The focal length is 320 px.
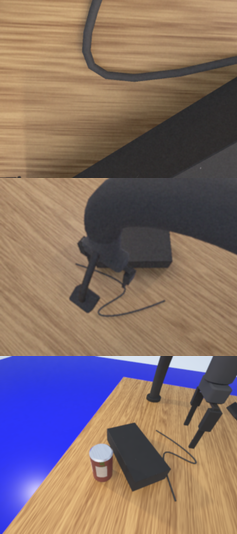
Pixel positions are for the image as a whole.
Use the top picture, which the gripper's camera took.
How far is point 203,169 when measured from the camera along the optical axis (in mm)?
204

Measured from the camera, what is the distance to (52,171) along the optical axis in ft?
0.967

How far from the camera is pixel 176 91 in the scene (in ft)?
0.817

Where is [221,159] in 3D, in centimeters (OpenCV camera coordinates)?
(6.7, 4.6, 19.9)

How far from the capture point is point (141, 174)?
232 mm

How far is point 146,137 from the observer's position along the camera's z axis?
0.862 ft

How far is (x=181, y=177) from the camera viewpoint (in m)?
0.208

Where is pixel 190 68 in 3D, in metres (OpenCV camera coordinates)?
(0.054, -0.015, 0.233)

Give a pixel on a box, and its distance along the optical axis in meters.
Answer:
[197, 175], 0.207 meters

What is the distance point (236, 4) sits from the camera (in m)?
0.213

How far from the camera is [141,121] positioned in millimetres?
265
